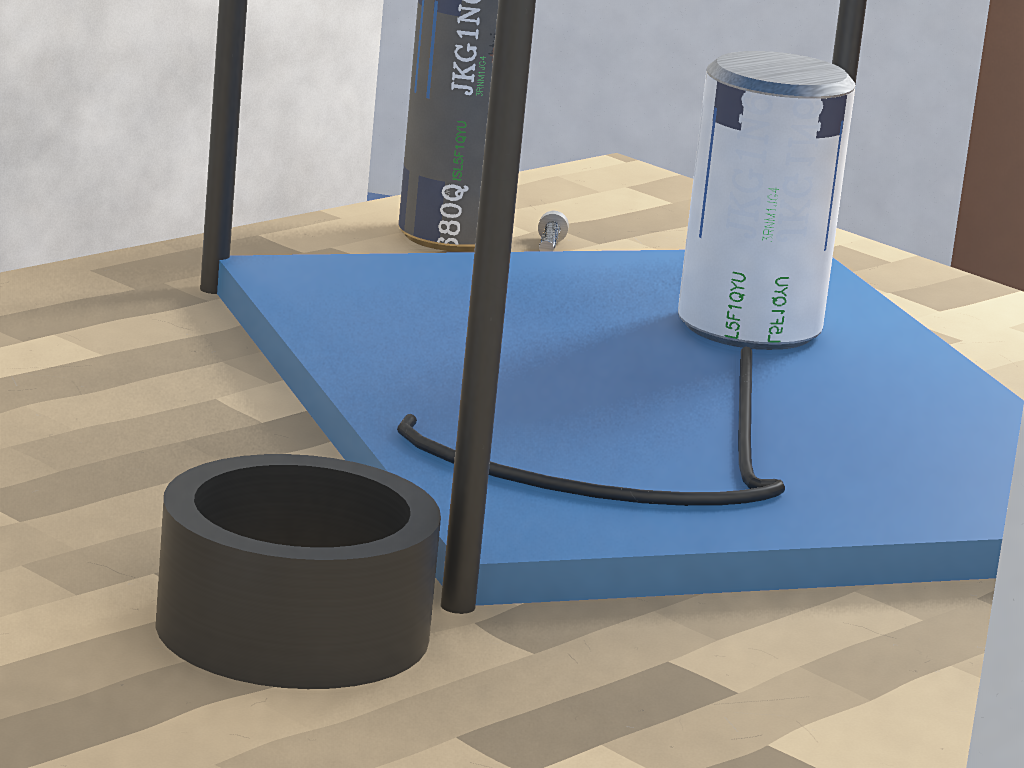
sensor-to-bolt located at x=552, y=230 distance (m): 1.60
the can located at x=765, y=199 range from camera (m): 1.41
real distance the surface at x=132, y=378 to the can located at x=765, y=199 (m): 0.29
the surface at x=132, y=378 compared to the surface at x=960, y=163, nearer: surface at x=132, y=378
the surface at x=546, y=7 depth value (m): 4.24
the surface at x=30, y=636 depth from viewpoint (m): 1.12
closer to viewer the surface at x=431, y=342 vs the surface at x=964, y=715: surface at x=964, y=715
